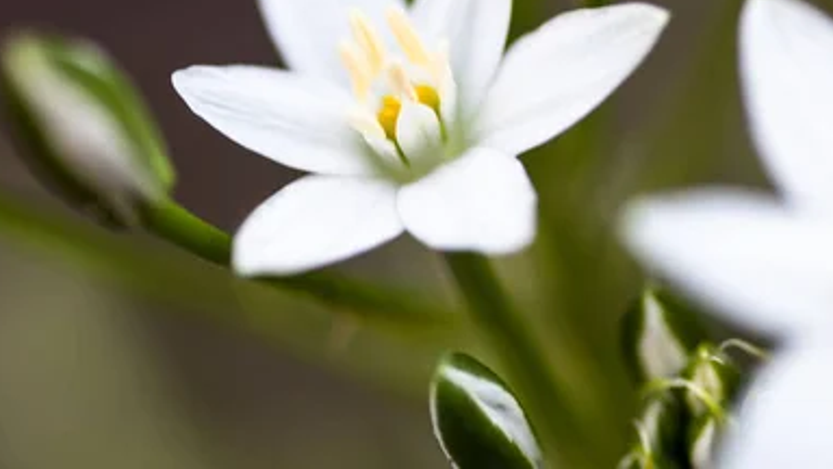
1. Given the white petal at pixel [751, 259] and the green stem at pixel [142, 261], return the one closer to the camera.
the white petal
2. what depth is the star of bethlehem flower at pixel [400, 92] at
179 mm
